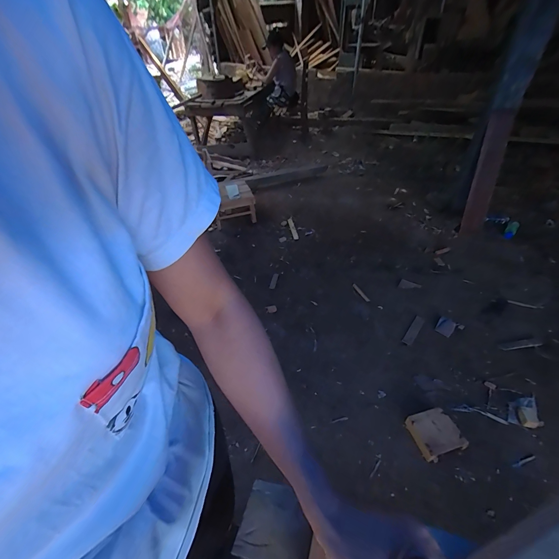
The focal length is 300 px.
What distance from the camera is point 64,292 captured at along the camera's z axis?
143 millimetres

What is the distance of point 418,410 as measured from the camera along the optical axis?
1.213m

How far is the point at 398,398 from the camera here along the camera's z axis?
126.3cm

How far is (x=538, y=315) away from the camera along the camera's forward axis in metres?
1.557

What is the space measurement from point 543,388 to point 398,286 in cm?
78.8

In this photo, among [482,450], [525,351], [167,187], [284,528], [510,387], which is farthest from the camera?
[525,351]

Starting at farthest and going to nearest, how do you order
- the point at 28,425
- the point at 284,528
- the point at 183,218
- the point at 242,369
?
the point at 284,528 → the point at 242,369 → the point at 183,218 → the point at 28,425

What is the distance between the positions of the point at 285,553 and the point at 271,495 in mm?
71

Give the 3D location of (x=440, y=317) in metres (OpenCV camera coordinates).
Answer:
(0.857, 0.201, 1.573)

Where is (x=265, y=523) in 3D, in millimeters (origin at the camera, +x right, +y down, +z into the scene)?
(-20, 365, 441)

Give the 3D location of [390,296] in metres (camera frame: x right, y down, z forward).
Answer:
(0.644, 0.096, 1.714)

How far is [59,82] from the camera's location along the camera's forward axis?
5.24 inches

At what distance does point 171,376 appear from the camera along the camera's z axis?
0.335 m

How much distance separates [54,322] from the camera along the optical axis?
14.0 centimetres

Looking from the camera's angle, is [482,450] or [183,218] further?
[482,450]

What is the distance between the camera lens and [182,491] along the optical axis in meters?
0.300

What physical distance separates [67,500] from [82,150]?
206mm

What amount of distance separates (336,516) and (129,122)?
1.075 ft

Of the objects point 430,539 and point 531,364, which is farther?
point 531,364

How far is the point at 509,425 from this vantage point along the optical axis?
1155 mm

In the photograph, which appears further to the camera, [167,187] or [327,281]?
[327,281]

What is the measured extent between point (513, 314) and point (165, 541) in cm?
188.0

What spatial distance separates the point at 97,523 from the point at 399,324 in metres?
1.552
